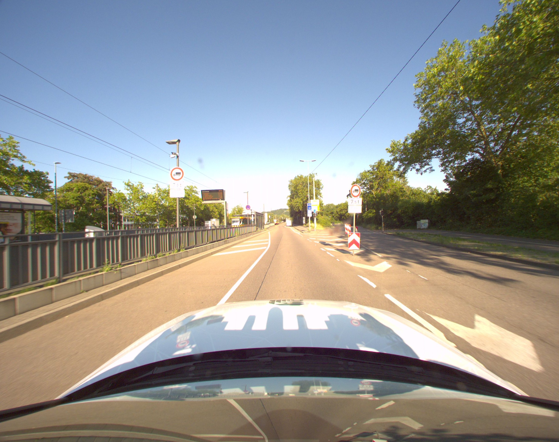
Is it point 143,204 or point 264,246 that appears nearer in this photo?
point 264,246

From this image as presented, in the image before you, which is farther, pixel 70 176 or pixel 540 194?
pixel 70 176

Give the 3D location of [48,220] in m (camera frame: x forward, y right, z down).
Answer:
(31.99, -35.93, 0.10)

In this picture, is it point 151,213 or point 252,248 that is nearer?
point 252,248

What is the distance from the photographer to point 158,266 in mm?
6815

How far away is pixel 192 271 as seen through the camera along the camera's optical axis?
7.07 metres

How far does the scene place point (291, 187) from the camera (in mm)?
72574

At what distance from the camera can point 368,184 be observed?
41.5 meters

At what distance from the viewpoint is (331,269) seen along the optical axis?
6.98 metres

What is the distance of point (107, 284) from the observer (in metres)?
4.91

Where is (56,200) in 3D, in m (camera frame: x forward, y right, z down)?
(35.29, -38.31, -3.25)

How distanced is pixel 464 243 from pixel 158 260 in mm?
15883

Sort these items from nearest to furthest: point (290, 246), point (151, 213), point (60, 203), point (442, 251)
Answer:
point (442, 251), point (290, 246), point (60, 203), point (151, 213)

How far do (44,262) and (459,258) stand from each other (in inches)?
502

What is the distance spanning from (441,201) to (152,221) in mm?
62683

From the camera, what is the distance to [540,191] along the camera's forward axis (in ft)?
45.2

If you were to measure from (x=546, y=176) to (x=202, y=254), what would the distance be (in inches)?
846

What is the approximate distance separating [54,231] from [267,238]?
3548 cm

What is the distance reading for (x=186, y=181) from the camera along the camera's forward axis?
8.83 m

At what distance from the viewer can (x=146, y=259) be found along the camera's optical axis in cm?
647

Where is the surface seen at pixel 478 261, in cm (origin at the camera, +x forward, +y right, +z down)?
(807, 752, 157)

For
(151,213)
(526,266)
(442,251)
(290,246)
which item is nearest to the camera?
(526,266)

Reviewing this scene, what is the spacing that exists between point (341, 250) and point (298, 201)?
4879 cm
